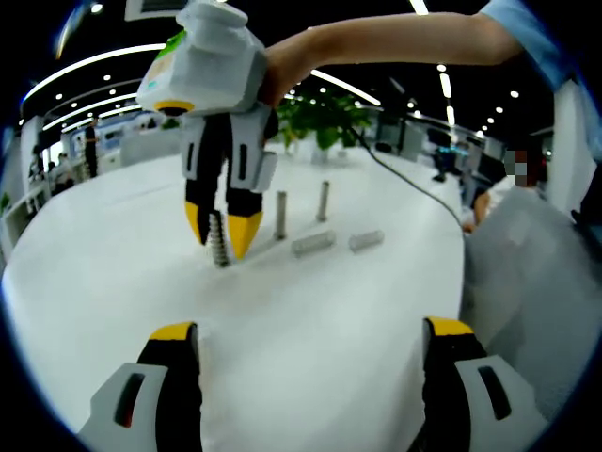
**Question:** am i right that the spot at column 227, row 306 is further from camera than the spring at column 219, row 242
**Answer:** Nope

